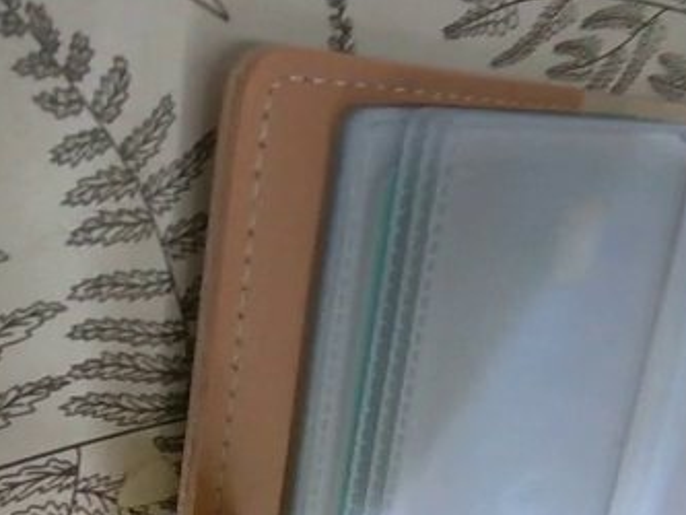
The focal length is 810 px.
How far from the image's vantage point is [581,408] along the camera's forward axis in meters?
0.126

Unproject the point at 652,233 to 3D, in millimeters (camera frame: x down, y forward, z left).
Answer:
(-3, 126, -45)

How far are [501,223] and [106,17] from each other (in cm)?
5.2

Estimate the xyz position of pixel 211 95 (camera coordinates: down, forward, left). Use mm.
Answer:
(-16, 81, 13)

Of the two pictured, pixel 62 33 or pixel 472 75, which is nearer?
pixel 62 33

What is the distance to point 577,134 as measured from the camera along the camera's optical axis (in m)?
0.107

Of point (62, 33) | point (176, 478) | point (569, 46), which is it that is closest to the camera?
point (62, 33)

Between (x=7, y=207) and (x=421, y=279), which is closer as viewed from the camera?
(x=7, y=207)

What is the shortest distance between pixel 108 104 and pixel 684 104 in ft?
0.328

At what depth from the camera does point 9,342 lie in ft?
0.236

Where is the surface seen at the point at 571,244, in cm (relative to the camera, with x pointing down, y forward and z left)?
(-0.2, 11.1, -3.0)

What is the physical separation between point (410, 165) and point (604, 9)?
52 millimetres

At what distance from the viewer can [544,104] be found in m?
0.112

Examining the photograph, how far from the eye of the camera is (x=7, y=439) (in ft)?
0.243

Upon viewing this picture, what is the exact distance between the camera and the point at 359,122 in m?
0.085

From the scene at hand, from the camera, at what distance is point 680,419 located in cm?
15.7

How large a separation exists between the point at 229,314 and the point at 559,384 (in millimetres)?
57

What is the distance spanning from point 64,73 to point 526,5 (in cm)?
6.5

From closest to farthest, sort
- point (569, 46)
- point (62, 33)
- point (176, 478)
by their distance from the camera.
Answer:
point (62, 33) → point (176, 478) → point (569, 46)

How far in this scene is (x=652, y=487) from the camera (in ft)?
0.511

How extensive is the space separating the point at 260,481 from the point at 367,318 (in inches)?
0.87

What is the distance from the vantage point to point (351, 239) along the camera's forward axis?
0.088 metres
